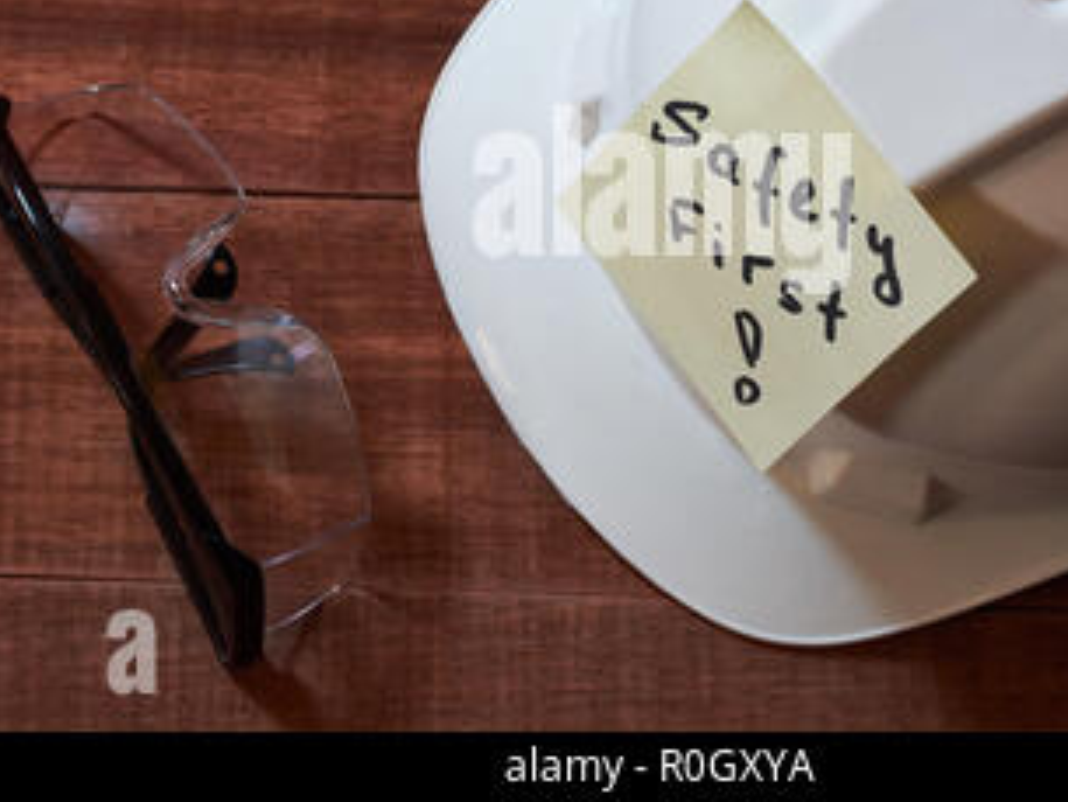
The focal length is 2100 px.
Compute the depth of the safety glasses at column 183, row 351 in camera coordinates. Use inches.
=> 21.1 in
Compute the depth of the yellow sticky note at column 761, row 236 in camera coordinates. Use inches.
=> 17.0 in
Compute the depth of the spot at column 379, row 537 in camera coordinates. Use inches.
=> 21.9 in
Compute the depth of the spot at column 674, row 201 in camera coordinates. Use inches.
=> 17.3 in
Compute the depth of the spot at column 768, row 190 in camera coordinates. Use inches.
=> 16.9 in
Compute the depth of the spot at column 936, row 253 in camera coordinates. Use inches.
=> 16.2 in
